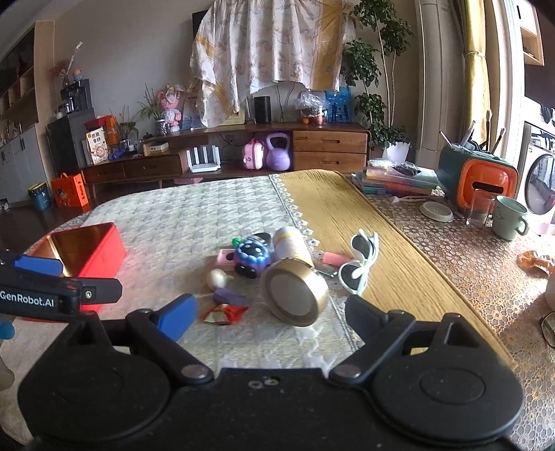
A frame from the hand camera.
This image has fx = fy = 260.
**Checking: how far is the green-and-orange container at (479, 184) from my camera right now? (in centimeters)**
43.5 centimeters from the camera.

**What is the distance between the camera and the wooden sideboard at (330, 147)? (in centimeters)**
Around 161.7 centimeters.

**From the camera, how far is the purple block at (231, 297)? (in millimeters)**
Somewhere near 304 millimeters.

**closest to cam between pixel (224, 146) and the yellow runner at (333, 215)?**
The yellow runner at (333, 215) is in front.

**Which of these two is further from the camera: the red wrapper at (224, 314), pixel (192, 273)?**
Pixel (192, 273), I'd say.

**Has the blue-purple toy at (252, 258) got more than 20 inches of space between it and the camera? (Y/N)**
N.

